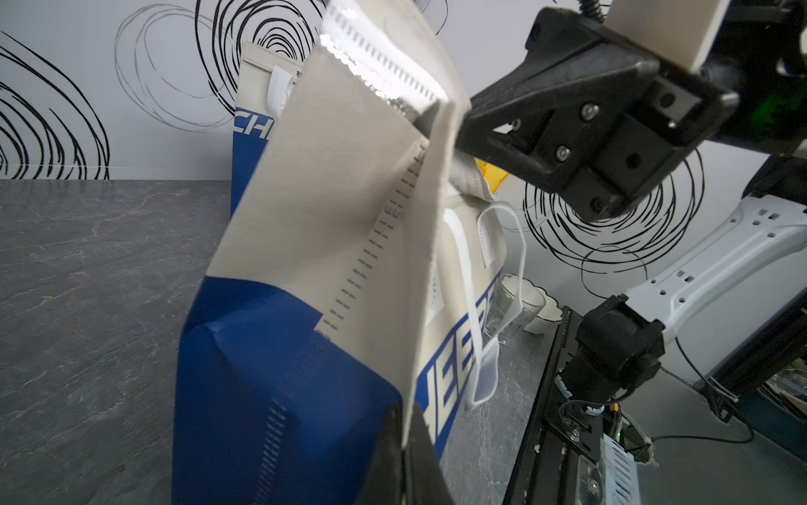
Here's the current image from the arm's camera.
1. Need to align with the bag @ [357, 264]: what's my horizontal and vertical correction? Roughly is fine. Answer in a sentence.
The move is 14mm to the left and 45mm up.
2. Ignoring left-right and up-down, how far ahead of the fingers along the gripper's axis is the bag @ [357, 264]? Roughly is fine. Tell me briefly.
Roughly 17mm.
